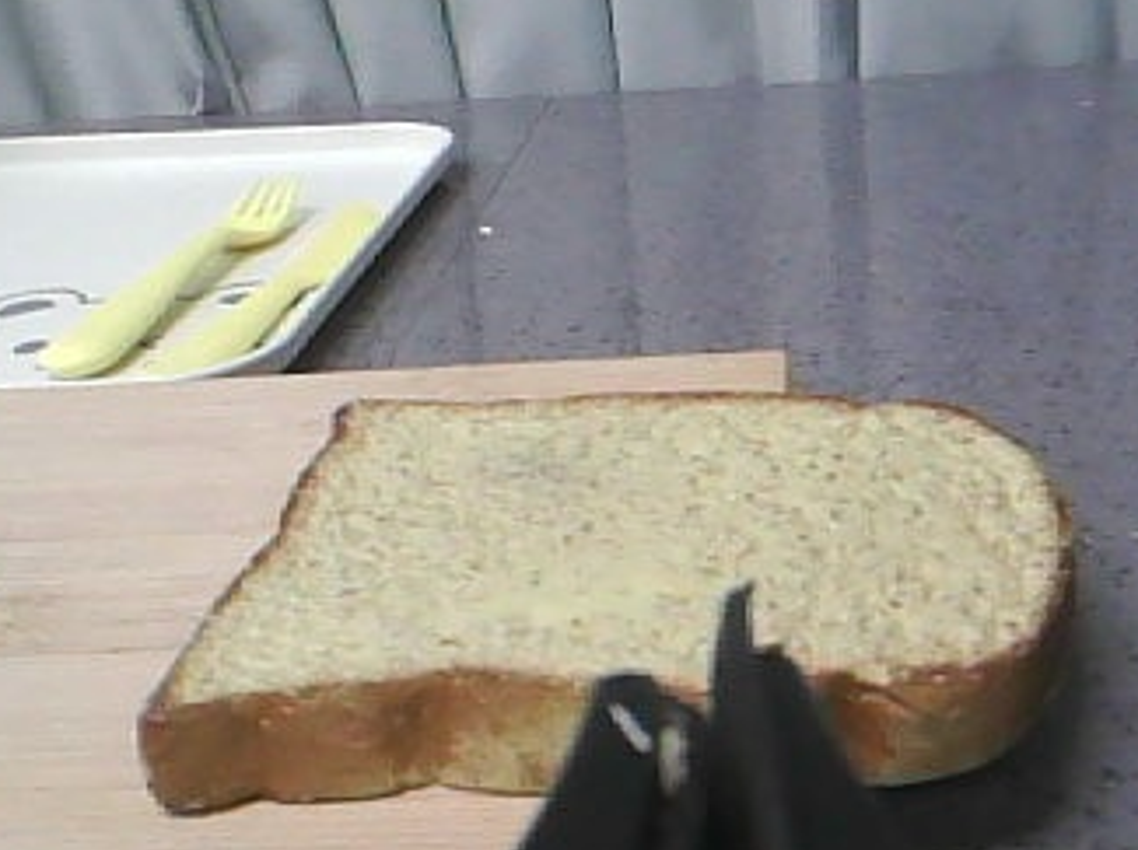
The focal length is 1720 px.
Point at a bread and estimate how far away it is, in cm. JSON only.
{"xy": [649, 568], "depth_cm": 28.8}
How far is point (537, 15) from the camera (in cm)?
76.7
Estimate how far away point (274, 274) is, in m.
0.546
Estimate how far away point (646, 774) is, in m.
0.095
